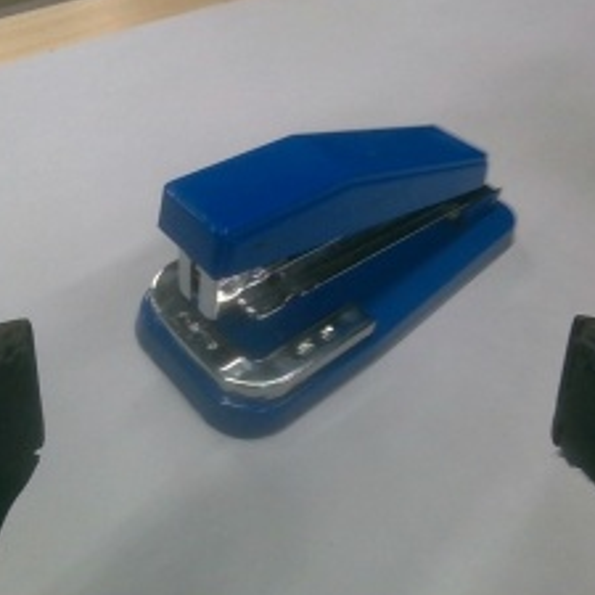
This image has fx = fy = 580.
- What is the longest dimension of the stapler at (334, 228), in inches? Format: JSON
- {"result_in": 4.5}
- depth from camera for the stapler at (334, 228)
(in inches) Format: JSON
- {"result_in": 5.7}
